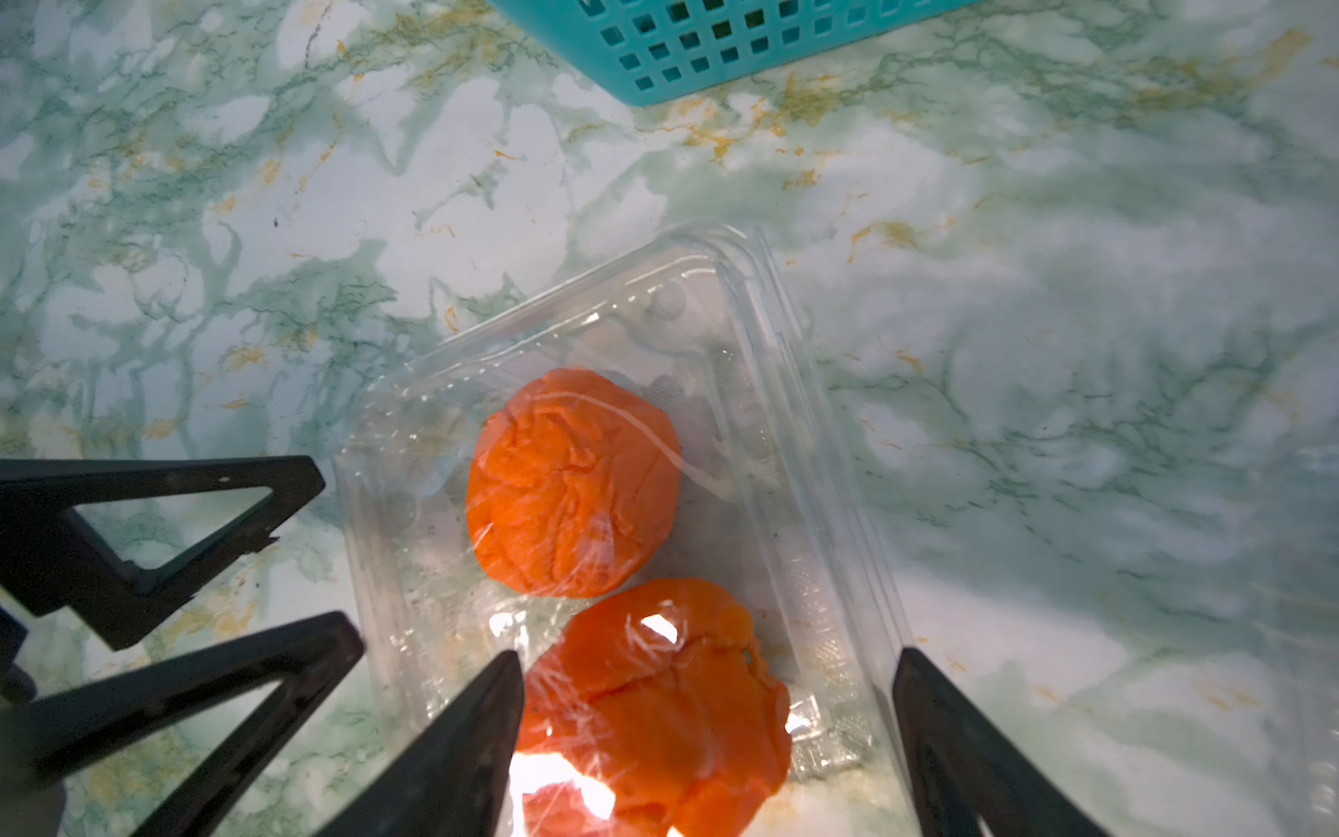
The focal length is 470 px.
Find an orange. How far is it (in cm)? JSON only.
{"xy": [574, 472], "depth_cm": 13.4}
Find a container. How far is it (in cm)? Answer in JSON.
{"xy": [676, 321], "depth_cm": 18.4}
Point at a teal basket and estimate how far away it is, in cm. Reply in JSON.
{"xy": [653, 50], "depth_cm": 15.9}
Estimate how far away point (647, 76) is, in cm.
17.0
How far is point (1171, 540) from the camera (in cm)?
13.9
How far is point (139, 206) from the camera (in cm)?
27.5
